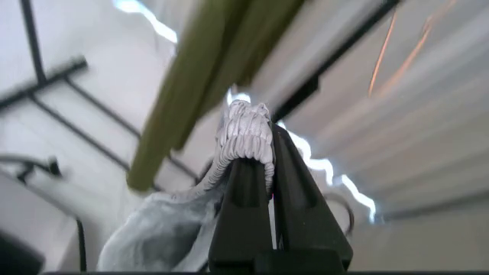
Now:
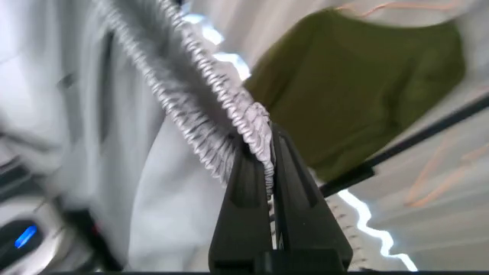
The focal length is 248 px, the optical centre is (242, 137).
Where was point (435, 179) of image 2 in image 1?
[365, 101]
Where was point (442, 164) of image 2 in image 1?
[369, 85]
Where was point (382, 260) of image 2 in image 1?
[328, 187]
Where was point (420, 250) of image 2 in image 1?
[359, 171]
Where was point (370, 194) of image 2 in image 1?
[310, 129]
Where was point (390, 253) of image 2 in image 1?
[333, 178]
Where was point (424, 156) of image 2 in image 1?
[353, 81]
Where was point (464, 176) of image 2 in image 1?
[388, 92]
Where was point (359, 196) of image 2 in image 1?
[299, 134]
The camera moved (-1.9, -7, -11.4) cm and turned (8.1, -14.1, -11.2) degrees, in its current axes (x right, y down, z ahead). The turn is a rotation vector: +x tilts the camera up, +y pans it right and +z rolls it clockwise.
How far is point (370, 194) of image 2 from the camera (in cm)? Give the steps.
Match in image 1: (310, 129)
Lens distortion: small
Corrected for the turn = (310, 129) rotated by (-8.1, 14.1, 11.2) degrees = (379, 187)
Parallax in x = 379 - 370 = 9 px, too small to triangulate
Depth by eye ≈ 144.9 cm
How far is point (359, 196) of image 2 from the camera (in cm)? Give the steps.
Match in image 1: (299, 134)
Lens distortion: small
Corrected for the turn = (299, 134) rotated by (-8.1, 14.1, 11.2) degrees = (365, 189)
Parallax in y = 189 - 196 = -7 px, too small to triangulate
Depth by eye ≈ 149.8 cm
